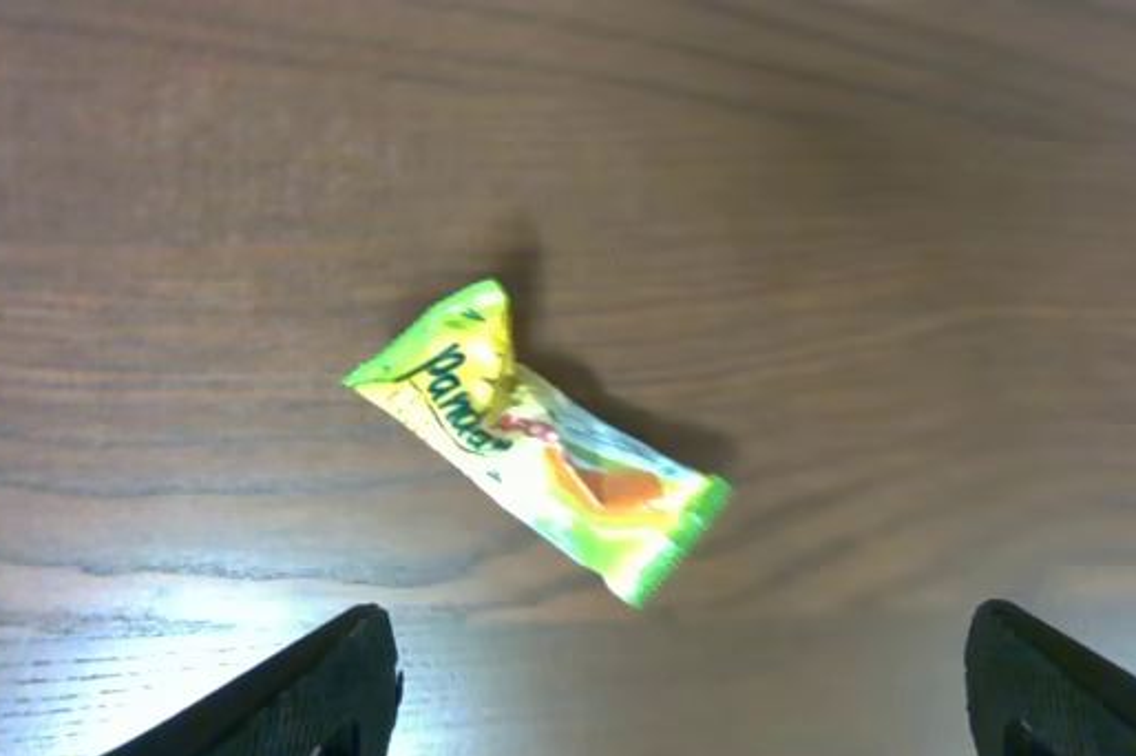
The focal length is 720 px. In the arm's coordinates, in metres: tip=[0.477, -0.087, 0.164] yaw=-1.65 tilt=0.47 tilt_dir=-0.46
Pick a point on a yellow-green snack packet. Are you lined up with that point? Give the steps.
Yellow-green snack packet: pixel (622, 507)
Spot straight below the gripper: (590, 501)
Gap right in the picture ≈ 0.011 m
Gap up in the picture ≈ -0.002 m
Picture right, in the arm's axes = (cos(yaw), sin(yaw)) = (cos(-1.65), sin(-1.65)) = (-0.079, -0.997)
Picture up, in the arm's axes = (-sin(yaw), cos(yaw)) = (0.997, -0.079)
Move = gap right · picture right + gap up · picture up = 0.011 · (-0.079, -0.997) + (-0.002) · (0.997, -0.079) = (-0.003, -0.011) m
New position = tip + move = (0.477, -0.087) + (-0.003, -0.011) = (0.474, -0.098) m
Length of the move = √((-0.003)² + (-0.011)²) = 0.011 m
Lined up (within 0.02 m)? 0.011 < 0.02, so yes
